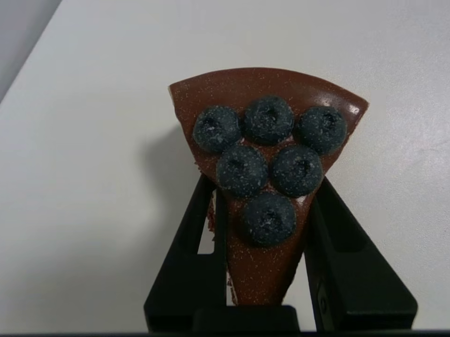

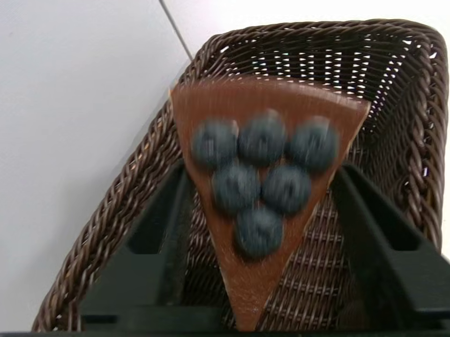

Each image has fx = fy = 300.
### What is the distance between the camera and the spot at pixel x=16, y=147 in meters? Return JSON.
{"result_m": 0.278}

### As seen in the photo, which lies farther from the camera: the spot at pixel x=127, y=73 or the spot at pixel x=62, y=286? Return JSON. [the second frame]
{"result": "spot at pixel x=127, y=73"}

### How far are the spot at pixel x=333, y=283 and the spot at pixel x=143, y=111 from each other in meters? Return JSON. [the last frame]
{"result_m": 0.275}

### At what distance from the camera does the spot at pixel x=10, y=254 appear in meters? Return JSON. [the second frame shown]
{"result_m": 0.289}

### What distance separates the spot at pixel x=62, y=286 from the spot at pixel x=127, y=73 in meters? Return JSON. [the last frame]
{"result_m": 0.232}

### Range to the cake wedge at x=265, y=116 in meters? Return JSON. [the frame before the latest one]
{"result_m": 0.086}

